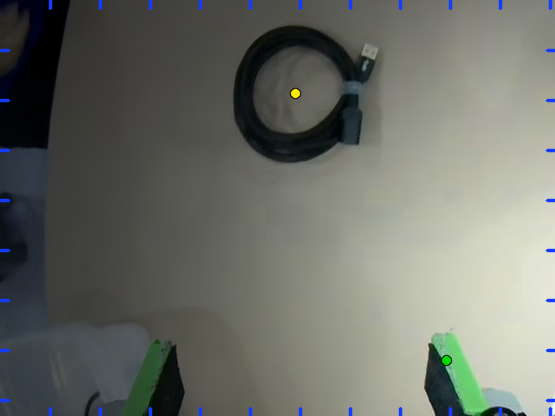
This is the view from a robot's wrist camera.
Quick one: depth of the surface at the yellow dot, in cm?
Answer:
Approximately 41.5 cm
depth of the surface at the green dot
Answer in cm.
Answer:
Approximately 11.6 cm
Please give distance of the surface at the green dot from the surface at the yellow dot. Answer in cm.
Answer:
Approximately 33.7 cm
